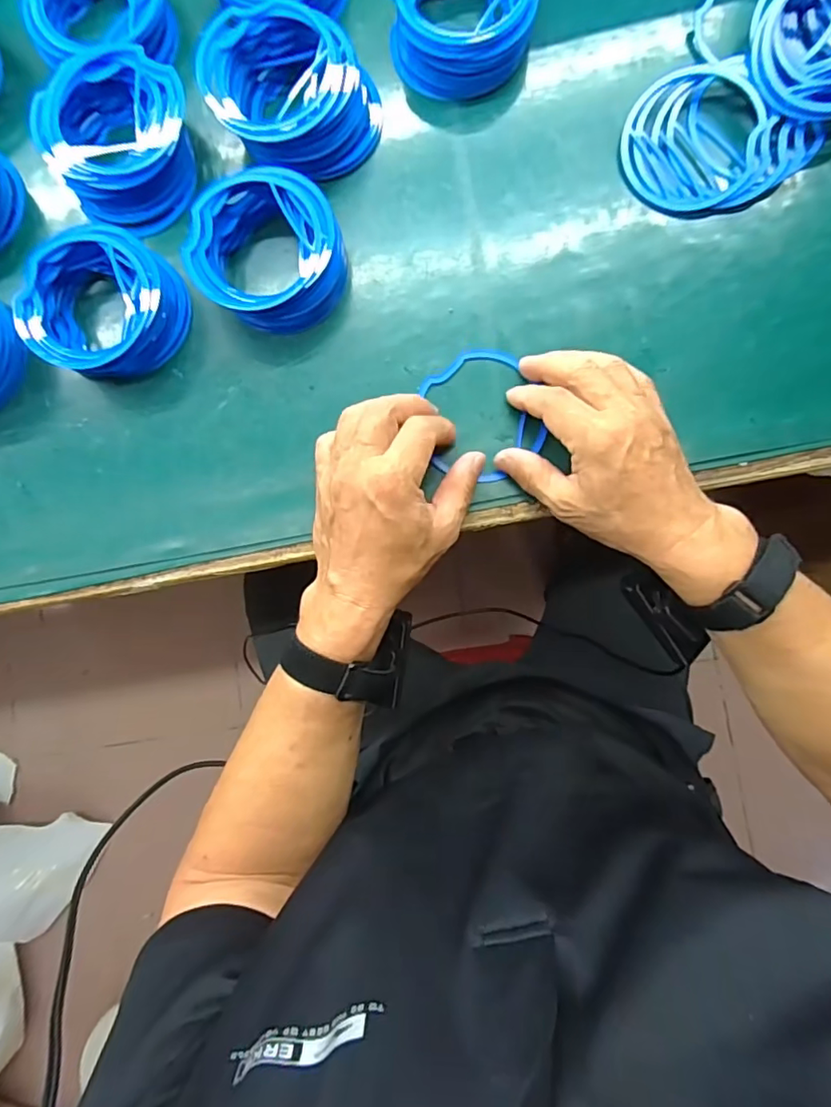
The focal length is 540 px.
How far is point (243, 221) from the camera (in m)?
0.36
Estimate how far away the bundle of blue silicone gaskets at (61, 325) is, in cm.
37.8
